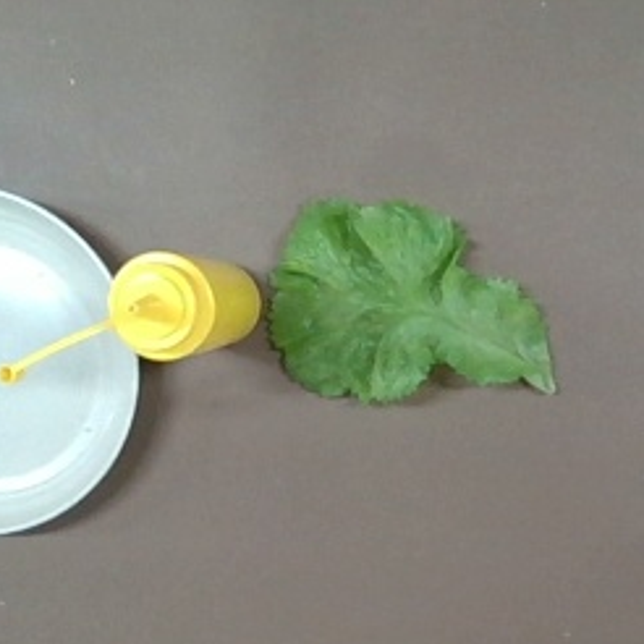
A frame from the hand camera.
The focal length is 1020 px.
the leaf length estimate (m) ... 0.146
range to the leaf (m) ... 0.571
width of the leaf (m) ... 0.101
